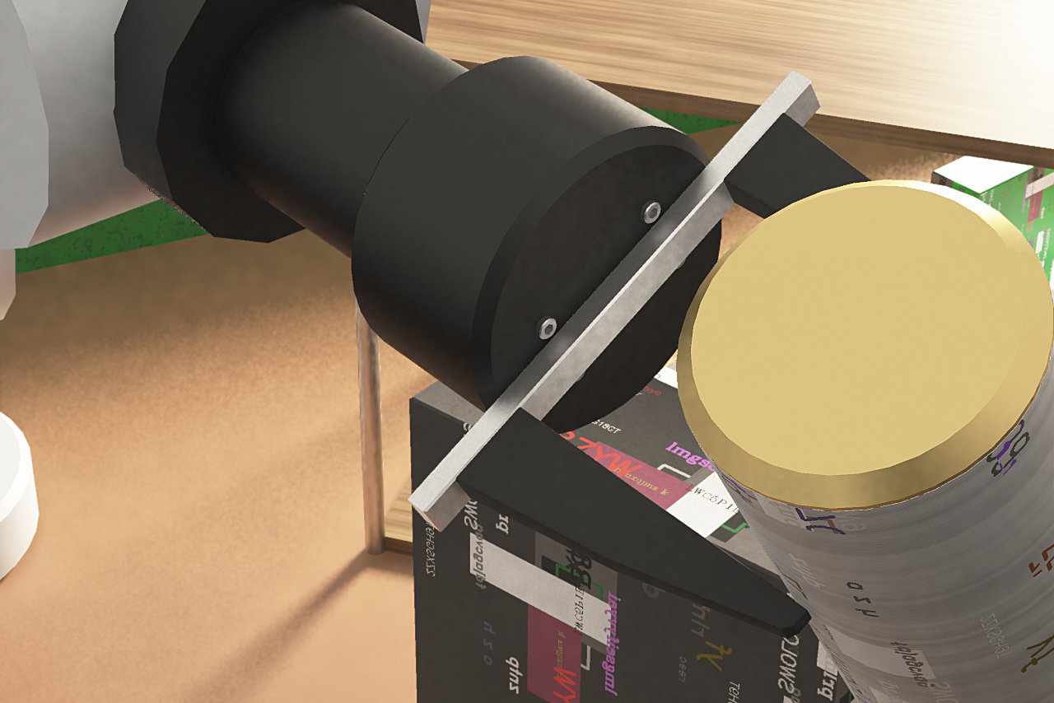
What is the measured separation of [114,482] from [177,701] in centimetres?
15.2

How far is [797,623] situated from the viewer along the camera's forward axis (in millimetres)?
422

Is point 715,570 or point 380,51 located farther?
point 380,51

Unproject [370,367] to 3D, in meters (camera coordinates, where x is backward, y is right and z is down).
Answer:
(-0.907, -0.064, 0.007)

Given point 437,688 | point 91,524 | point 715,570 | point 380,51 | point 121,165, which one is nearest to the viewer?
point 715,570

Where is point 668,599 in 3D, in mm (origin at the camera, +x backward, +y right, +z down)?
(-675, 43, 75)

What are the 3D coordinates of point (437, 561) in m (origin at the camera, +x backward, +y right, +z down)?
(-0.742, -0.030, 0.070)

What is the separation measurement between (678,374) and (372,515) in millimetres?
568

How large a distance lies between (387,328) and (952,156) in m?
0.830

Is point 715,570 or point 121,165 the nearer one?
point 715,570

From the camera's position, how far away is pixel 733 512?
0.665 m

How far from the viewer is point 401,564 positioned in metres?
0.956

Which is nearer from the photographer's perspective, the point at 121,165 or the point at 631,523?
the point at 631,523

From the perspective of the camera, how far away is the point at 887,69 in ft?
2.688

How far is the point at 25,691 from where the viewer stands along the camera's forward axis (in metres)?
0.887

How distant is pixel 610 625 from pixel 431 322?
249 millimetres

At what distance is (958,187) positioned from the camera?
1.053m

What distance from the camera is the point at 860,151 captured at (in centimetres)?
127.0

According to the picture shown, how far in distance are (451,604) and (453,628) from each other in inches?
0.40

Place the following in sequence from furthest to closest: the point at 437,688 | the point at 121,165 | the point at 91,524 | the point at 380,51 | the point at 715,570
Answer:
the point at 91,524
the point at 437,688
the point at 121,165
the point at 380,51
the point at 715,570

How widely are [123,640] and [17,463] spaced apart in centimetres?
9.7

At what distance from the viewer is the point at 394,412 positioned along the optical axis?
41.37 inches

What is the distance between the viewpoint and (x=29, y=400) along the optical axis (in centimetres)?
105.6
